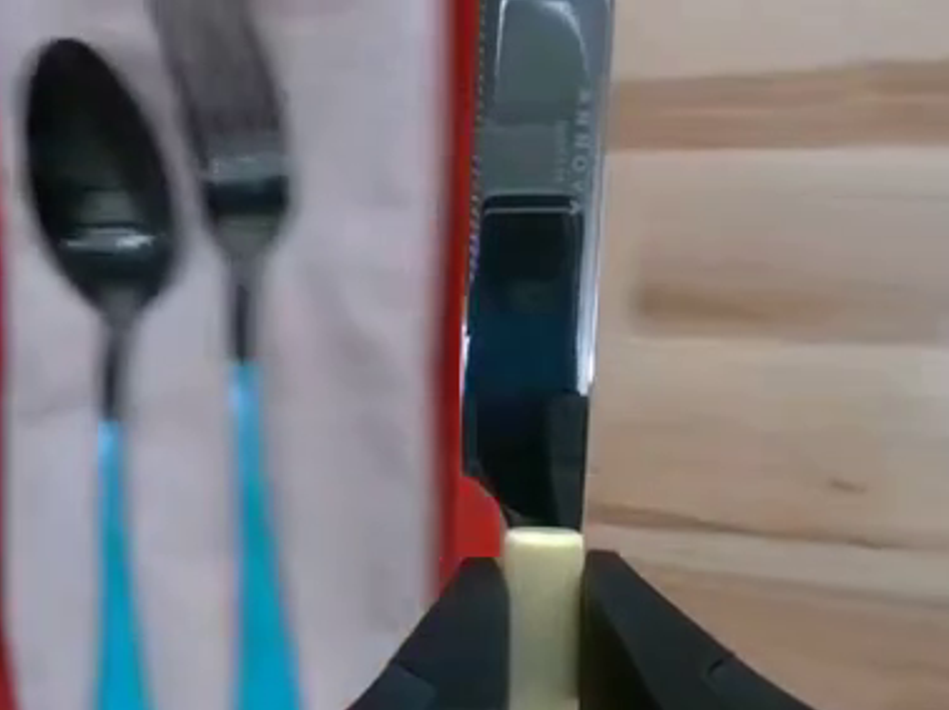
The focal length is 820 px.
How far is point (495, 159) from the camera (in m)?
0.10
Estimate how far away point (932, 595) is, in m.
0.19
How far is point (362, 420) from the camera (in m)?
0.20
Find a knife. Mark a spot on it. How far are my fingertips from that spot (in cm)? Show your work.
Where the fingertips would meet: pixel (536, 586), depth ≈ 10.9 cm
Knife: pixel (530, 146), depth ≈ 10.4 cm
Forward = object depth − fingertip depth = 10.4 − 10.9 = -0.5 cm
Right of the fingertips ≈ -0.1 cm
Down from the fingertips ≈ -5.7 cm
Total distance = √(forward² + right² + down²) = √((-0.5)² + (-0.1)² + (-5.7)²) = 5.7 cm
